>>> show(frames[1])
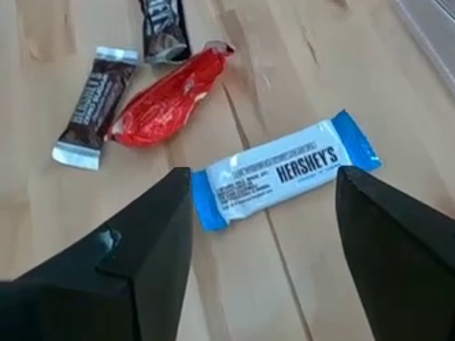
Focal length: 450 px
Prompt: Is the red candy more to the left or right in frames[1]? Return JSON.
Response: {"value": "left"}

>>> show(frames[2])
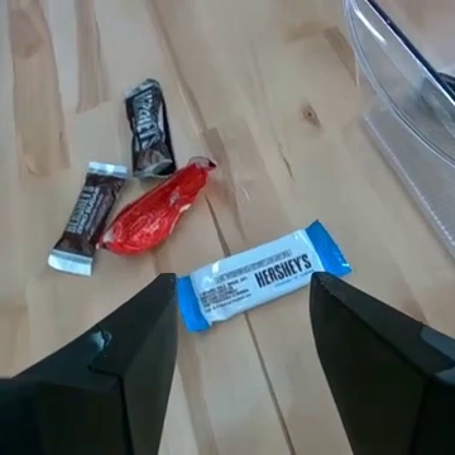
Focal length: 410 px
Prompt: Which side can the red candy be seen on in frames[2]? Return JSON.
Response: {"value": "left"}

